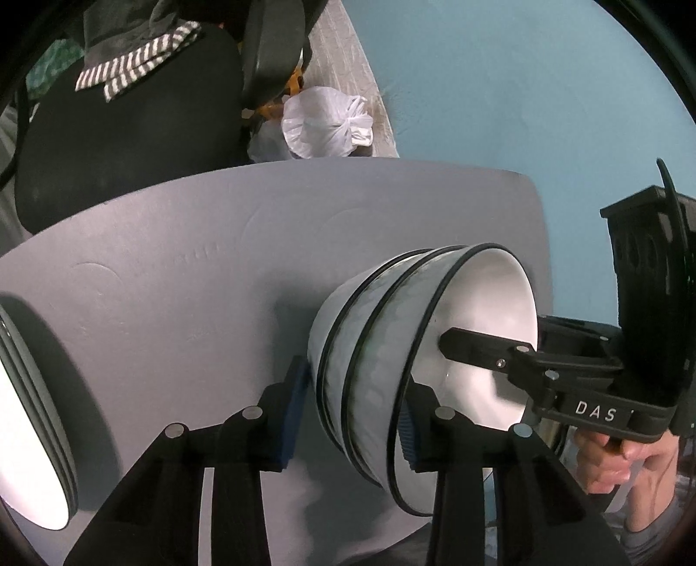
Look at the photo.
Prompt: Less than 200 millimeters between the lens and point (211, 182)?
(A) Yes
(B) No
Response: (A)

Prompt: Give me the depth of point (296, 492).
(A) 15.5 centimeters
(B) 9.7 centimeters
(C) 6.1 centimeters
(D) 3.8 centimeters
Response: (A)

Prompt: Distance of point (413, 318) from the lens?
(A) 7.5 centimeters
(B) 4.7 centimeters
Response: (A)

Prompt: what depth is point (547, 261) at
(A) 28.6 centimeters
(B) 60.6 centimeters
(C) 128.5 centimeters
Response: (A)

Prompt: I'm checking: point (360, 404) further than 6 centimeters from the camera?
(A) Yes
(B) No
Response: (A)

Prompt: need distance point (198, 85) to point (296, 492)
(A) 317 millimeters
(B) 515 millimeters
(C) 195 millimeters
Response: (B)

